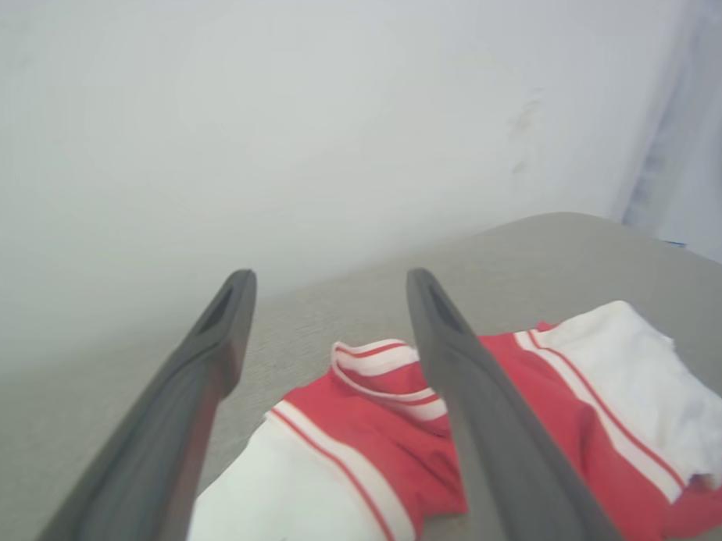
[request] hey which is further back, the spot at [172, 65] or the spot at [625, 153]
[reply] the spot at [625, 153]
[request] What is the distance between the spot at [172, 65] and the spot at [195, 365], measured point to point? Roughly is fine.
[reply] 43 cm
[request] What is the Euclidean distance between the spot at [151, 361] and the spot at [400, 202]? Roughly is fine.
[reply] 42 cm
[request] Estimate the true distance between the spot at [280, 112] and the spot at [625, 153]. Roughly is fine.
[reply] 78 cm
